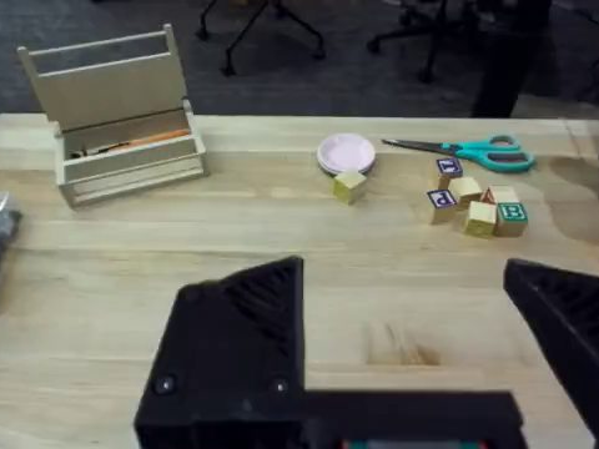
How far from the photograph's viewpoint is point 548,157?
649 millimetres

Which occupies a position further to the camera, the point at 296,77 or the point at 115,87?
the point at 296,77

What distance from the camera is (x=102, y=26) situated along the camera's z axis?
2907mm

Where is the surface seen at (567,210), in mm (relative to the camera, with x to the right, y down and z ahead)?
(345, -19, 582)

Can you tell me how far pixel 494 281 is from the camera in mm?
511

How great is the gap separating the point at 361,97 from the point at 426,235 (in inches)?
76.76

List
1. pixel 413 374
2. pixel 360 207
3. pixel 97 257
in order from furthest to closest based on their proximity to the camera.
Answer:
pixel 360 207
pixel 97 257
pixel 413 374

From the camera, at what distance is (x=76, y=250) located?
548 mm

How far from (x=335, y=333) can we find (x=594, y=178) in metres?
0.433

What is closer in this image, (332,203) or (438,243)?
(438,243)

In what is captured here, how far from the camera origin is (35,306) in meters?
0.498

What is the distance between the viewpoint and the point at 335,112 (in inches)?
90.19

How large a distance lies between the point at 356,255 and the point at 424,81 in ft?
7.171

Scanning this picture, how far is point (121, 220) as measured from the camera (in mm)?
579

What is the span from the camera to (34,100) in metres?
2.399

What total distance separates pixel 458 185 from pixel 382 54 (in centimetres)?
231.1

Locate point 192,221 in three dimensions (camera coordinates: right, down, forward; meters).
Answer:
(-0.135, -0.004, 0.577)

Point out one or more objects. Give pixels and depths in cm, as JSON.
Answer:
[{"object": "beige box", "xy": [122, 119], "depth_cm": 64.7}, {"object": "pink dish", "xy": [345, 152], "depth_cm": 65.1}]
